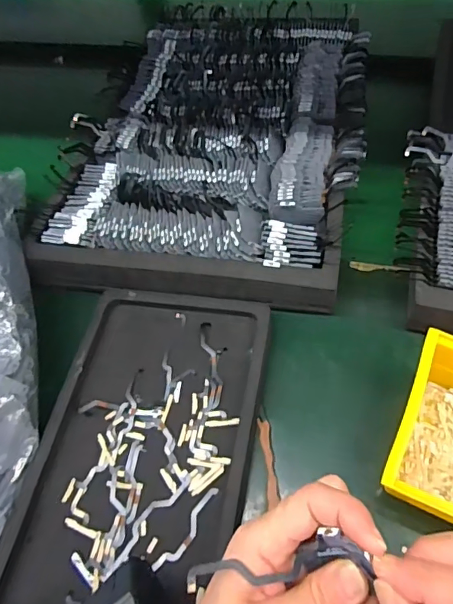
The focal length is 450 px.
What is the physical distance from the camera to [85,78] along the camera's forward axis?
0.93m

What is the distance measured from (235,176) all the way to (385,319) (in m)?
0.20

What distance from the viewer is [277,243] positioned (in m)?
0.39

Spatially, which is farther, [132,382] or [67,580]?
[132,382]

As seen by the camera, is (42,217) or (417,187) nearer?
(417,187)

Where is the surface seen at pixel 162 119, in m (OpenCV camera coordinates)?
(-0.073, -0.211, 0.509)

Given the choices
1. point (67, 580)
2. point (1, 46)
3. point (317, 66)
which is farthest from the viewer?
point (1, 46)

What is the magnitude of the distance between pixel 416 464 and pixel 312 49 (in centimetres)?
47.3

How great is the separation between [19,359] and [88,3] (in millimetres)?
1112

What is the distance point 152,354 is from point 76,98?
2.496 ft

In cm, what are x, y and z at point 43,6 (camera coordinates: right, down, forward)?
(-44.8, -72.6, 108.2)

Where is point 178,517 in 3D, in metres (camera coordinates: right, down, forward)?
(-0.032, 0.148, 0.341)

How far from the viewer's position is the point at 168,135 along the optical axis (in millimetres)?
492

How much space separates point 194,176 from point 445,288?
26.2 centimetres

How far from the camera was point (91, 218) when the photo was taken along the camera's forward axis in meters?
0.44

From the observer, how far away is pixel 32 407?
0.39m

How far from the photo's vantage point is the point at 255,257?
401mm

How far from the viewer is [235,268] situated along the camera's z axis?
1.285 ft

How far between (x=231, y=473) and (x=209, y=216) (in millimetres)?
224

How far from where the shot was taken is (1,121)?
0.81 metres

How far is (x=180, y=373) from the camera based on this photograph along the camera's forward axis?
39.0cm

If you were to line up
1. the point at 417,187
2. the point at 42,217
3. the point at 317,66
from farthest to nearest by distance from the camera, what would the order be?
the point at 317,66 → the point at 42,217 → the point at 417,187

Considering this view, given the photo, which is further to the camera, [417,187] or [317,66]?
[317,66]
